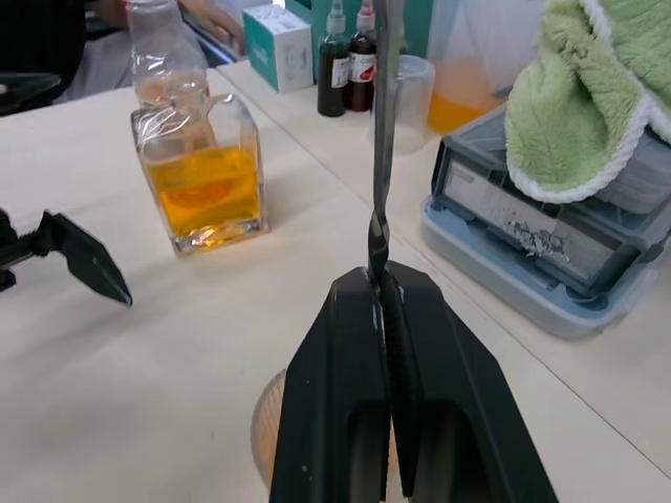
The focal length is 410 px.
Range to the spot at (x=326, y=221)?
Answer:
The estimated depth of the spot at (x=326, y=221) from the camera is 16.0 inches.
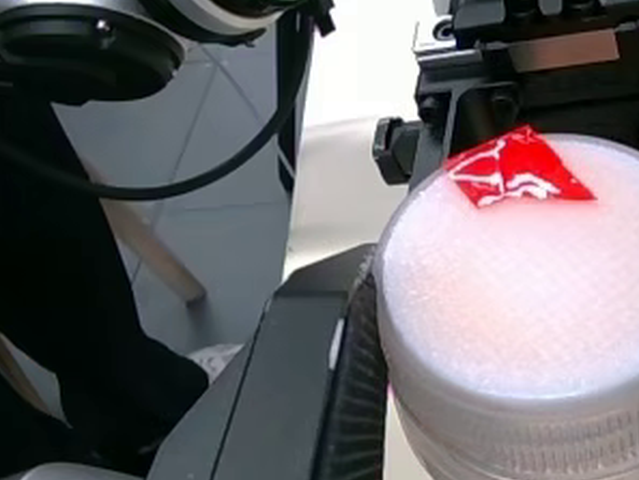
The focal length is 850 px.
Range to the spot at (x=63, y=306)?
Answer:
The estimated depth of the spot at (x=63, y=306) from the camera is 37.1 inches.
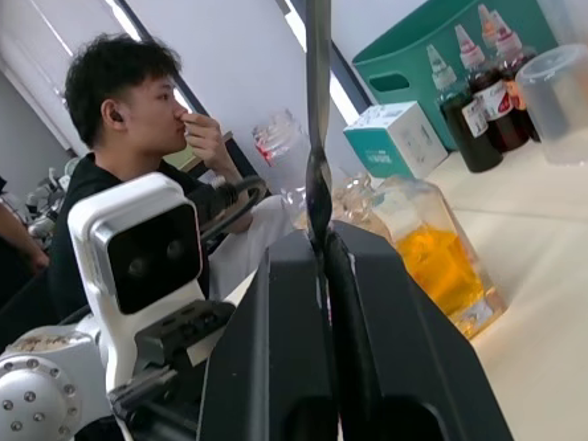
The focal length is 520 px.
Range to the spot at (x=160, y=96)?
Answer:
The estimated depth of the spot at (x=160, y=96) from the camera is 37.9 inches.
